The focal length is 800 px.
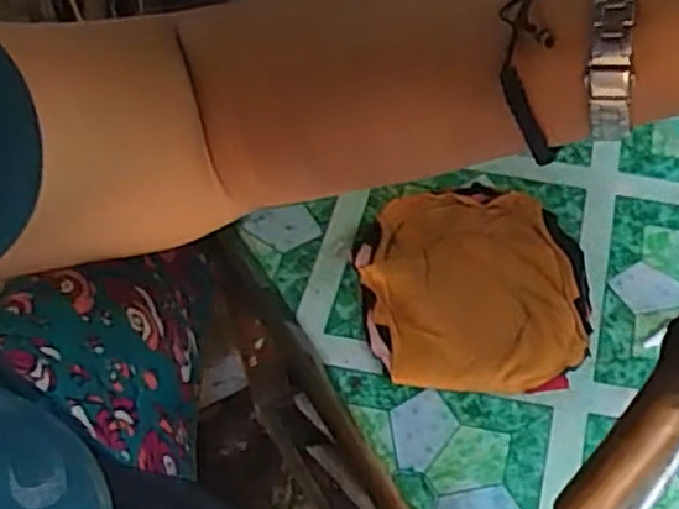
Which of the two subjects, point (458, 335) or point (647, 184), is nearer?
point (458, 335)

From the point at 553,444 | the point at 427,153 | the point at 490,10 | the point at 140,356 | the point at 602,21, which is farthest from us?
the point at 140,356

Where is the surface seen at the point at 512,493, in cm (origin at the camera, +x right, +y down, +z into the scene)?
(10.6, 14.7, 48.7)

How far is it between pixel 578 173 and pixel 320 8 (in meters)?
0.350

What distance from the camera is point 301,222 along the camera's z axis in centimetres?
58.9

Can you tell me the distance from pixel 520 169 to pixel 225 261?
28.0 centimetres

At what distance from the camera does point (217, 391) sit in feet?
3.565

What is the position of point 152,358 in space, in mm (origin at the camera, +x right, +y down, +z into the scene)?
(-145, 81, 627)

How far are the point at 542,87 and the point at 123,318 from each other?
0.440 meters

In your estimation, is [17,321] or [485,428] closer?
[485,428]

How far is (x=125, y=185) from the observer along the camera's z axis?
0.306 meters

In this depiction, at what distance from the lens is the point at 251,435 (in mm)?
1103

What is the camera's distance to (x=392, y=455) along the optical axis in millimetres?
503

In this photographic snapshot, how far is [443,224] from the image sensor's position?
0.578m

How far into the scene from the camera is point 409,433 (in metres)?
0.508

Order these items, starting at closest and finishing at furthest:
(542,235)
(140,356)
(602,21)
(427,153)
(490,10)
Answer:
(602,21) < (490,10) < (427,153) < (542,235) < (140,356)

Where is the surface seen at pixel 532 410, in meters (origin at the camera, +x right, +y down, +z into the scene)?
(0.125, 0.101, 0.513)

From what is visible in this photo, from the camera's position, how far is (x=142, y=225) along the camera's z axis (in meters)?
0.333

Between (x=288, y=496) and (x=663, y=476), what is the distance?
0.674 meters

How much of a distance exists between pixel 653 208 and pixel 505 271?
134 millimetres

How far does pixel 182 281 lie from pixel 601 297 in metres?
0.338

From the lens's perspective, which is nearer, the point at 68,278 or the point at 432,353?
the point at 432,353

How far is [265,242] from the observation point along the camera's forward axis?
58.2 cm
